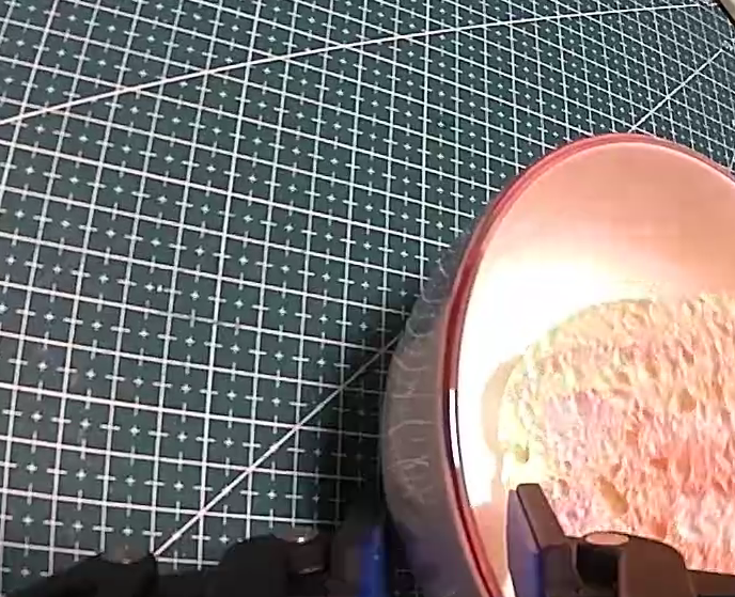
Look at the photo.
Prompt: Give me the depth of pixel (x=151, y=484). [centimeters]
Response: About 15.8 centimeters

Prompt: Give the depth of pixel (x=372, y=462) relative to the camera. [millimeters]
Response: About 182 millimeters

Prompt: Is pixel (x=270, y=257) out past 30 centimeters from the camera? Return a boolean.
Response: False

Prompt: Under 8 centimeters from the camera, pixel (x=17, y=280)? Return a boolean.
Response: False

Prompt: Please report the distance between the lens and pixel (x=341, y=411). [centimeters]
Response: About 18.2 centimeters

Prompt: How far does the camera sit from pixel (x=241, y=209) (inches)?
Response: About 7.2 inches

